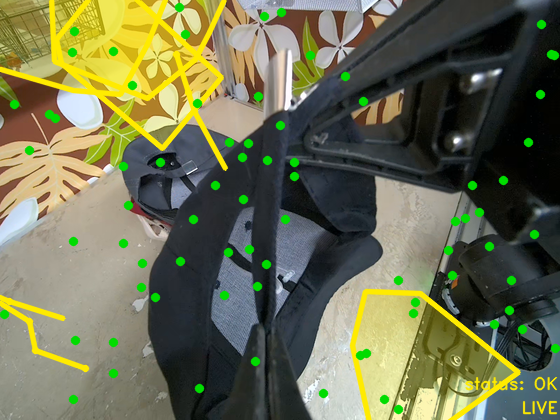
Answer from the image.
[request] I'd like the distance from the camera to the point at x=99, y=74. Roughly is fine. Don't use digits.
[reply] fifty centimetres
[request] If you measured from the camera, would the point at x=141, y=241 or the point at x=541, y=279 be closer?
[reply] the point at x=541, y=279
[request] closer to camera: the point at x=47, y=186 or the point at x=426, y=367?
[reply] the point at x=426, y=367
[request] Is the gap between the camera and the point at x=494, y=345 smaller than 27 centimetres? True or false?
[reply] false
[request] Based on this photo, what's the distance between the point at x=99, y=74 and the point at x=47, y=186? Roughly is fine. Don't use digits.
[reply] twenty-seven centimetres
